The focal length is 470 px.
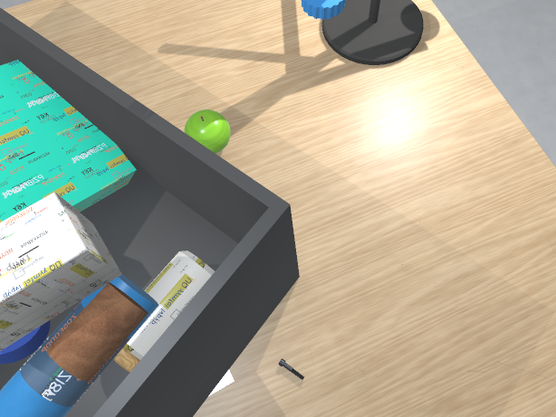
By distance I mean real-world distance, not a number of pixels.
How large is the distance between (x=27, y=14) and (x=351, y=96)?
54.7 cm

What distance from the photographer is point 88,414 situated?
52.7 centimetres

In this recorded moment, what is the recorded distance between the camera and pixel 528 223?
57.4 cm

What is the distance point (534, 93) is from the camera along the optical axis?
1512mm

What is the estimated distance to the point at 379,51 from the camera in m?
0.683

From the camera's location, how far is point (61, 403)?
43.4 centimetres

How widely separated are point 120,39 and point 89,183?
29.9cm

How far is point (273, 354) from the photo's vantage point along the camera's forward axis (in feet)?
1.766

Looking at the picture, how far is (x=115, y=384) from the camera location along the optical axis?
0.537 metres

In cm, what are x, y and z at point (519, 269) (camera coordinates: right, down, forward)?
(29.6, 7.4, 55.3)

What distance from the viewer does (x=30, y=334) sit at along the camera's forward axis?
0.440 meters

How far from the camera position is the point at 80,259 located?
1.257ft

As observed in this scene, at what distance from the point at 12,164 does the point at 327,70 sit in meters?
0.430

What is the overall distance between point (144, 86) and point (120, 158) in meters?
0.166

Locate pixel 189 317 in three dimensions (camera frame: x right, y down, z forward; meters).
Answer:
(-0.063, 0.078, 0.341)

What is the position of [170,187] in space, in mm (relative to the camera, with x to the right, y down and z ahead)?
(-133, -26, 589)
